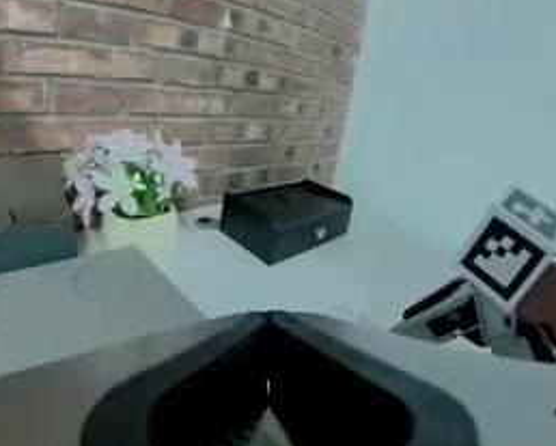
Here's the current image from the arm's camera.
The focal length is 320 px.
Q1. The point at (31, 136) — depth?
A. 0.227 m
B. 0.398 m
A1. B. 0.398 m

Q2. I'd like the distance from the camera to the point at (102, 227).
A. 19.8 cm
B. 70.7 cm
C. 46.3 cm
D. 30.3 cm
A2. C. 46.3 cm

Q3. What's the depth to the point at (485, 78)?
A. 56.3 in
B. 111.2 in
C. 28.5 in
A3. C. 28.5 in

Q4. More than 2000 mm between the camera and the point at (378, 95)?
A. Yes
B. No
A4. B. No

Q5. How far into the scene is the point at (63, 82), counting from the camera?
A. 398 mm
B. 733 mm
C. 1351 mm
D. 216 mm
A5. A. 398 mm

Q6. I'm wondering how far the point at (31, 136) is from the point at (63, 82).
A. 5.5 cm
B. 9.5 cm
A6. B. 9.5 cm

